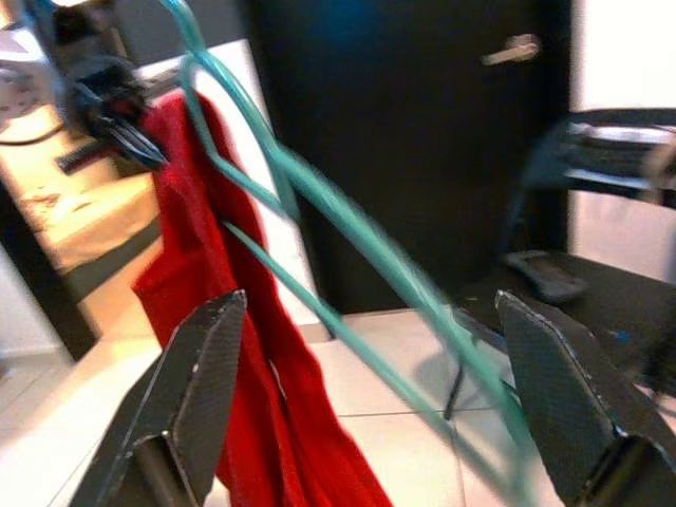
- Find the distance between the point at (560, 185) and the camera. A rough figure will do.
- Around 37 inches
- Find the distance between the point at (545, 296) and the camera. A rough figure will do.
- Around 34 inches
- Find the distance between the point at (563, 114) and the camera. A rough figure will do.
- Around 43 inches
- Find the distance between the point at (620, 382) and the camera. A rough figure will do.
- Around 3 inches
